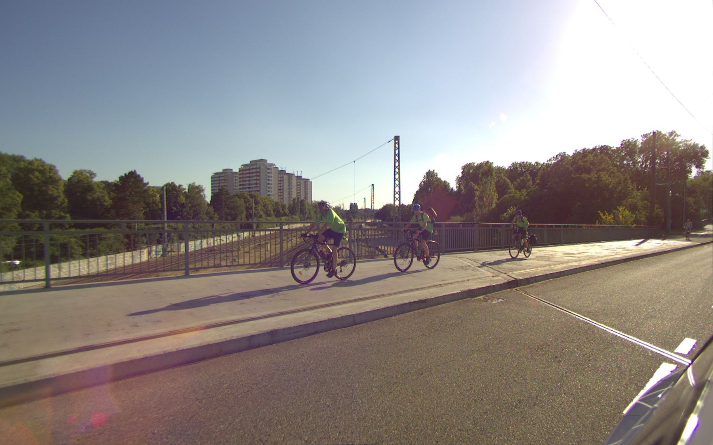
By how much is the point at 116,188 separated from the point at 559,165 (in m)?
80.2

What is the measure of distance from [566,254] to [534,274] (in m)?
6.59

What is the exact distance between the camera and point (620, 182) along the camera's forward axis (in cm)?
4154

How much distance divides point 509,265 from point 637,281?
302 cm

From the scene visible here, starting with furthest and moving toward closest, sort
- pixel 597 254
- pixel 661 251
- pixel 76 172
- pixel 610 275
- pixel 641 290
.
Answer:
pixel 76 172, pixel 661 251, pixel 597 254, pixel 610 275, pixel 641 290

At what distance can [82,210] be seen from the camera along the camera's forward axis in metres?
72.2

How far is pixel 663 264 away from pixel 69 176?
290ft

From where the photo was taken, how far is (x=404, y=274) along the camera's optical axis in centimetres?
879

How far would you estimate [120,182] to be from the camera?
239 feet

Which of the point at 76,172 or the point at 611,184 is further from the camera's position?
the point at 76,172

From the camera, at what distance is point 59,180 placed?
64957mm

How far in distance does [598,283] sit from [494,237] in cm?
800

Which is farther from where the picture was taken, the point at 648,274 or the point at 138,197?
the point at 138,197

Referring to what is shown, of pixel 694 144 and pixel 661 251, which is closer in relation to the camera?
pixel 661 251

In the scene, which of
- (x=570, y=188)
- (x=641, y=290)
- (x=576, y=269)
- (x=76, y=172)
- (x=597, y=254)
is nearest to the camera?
(x=641, y=290)

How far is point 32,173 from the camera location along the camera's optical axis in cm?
6512

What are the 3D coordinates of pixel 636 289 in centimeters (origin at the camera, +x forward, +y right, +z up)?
(826, 638, -154)

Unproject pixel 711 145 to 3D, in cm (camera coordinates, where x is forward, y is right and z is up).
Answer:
(6643, 6482, 1261)

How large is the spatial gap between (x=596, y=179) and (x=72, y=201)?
87.2 metres

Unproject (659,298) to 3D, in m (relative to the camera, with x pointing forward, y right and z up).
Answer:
(7.30, 6.10, -1.52)

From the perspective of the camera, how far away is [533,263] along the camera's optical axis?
1116 centimetres

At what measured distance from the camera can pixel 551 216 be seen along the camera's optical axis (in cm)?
4447

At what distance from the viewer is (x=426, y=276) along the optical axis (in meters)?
8.50
